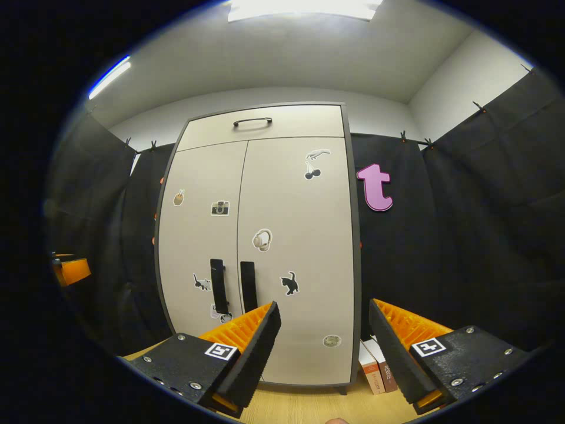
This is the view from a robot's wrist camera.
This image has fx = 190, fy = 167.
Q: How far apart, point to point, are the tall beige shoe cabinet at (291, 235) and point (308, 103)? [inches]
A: roughly 19.4 in
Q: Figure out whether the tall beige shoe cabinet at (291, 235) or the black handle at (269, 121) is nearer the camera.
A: I'd say the tall beige shoe cabinet.
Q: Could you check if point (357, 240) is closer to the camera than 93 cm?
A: yes
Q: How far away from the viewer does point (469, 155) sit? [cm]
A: The depth is 56.4 cm.
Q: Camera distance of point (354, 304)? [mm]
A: Its depth is about 352 mm.
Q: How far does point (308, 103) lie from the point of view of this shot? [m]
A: Looks like 0.533 m.
